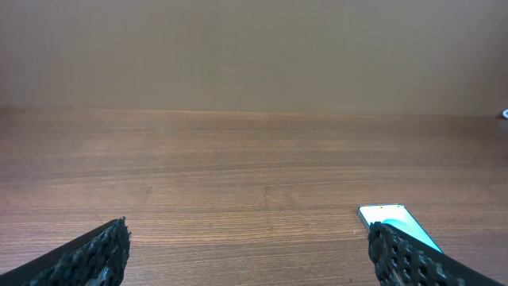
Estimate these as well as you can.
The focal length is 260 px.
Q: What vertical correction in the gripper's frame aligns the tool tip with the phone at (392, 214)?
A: Down 6.5 in.
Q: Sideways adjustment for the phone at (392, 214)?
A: Right 7.3 in.
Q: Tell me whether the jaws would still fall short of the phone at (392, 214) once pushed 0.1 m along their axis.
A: Yes.
